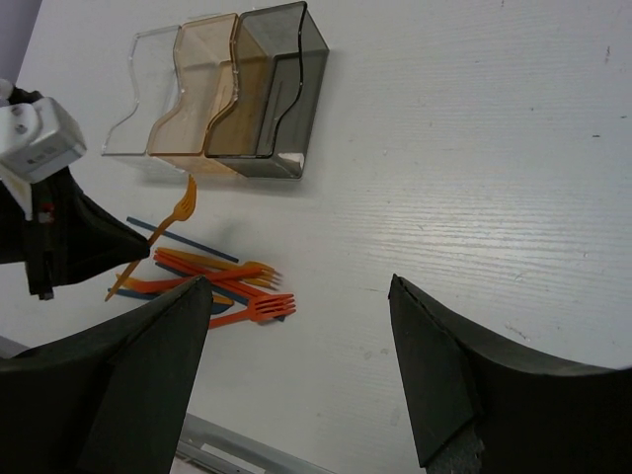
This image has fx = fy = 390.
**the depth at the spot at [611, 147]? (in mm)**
282 millimetres

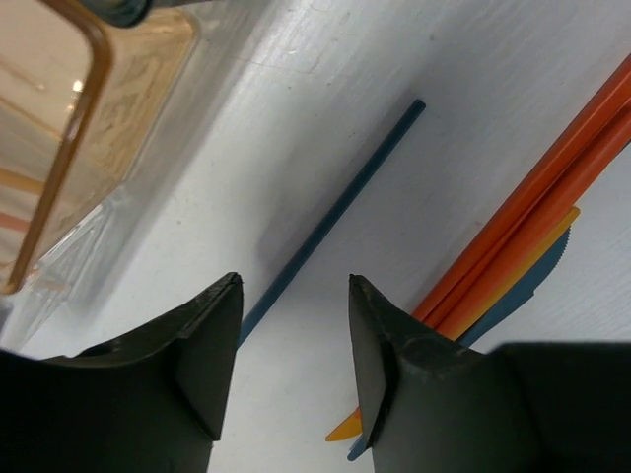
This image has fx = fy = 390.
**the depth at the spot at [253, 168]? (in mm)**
148 millimetres

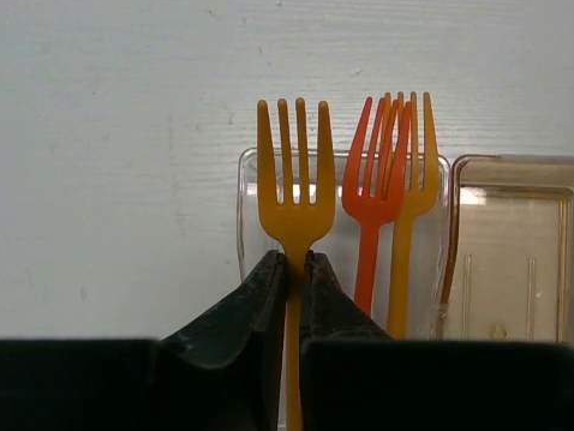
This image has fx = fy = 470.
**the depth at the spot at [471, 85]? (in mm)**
235 millimetres

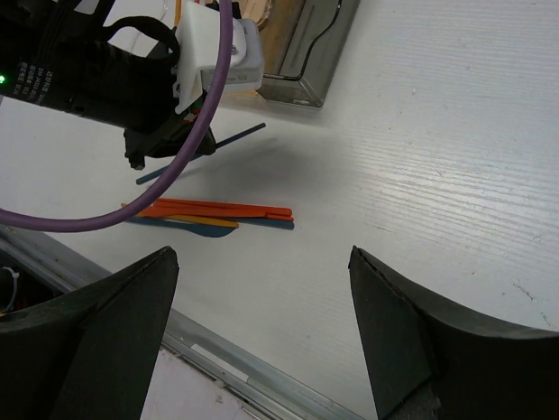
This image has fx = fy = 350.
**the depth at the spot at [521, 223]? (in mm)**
266 millimetres

